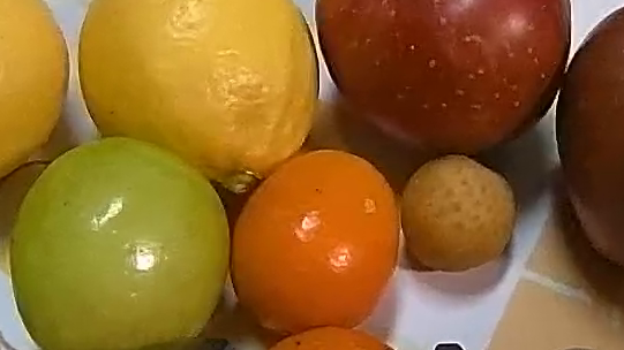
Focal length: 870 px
Prompt: If a vertical crop line were drawn between the small yellow-brown fruit at (x=456, y=204) and the tangerine at (x=321, y=230), which side, left or right, should you keep to retain the tangerine at (x=321, y=230)?
Response: left

Prompt: To push the small yellow-brown fruit at (x=456, y=204) closer to the tangerine at (x=321, y=230), which way in the camera image should the gripper shove it, right or left?
Response: left

